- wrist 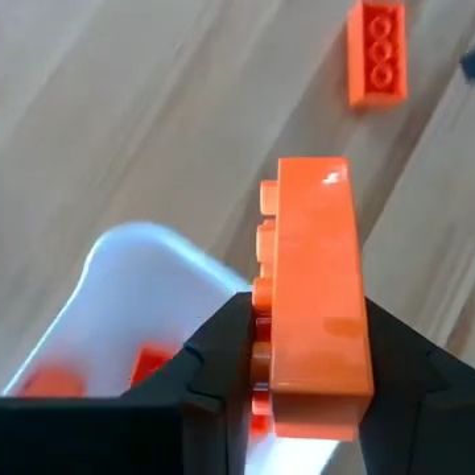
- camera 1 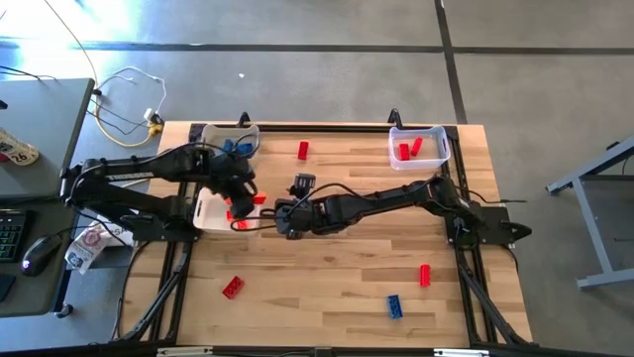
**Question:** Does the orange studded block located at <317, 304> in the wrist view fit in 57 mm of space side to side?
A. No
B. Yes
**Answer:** B

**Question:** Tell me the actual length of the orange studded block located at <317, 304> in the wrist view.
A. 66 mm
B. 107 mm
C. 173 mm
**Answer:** A

